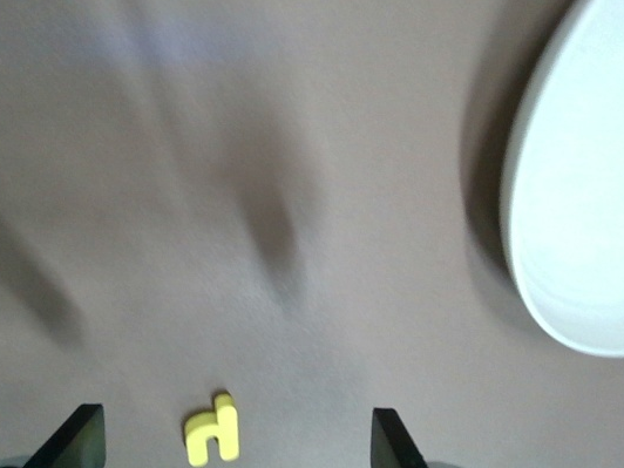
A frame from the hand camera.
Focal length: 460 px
> If the end effector travels 8cm straight along where it's pointed, does it stop short of the yellow letter at column 218, row 422?
No
> How far apart sideways are the gripper tips and the white plate at column 570, row 184, and in what direction?
Right: 13.8cm
> Can you tell how far the white plate at column 570, row 184 is from the camera?
19.0cm
> Give the horizontal offset in the image from the fingertips to the yellow letter at column 218, row 422.
Left: 1.1cm
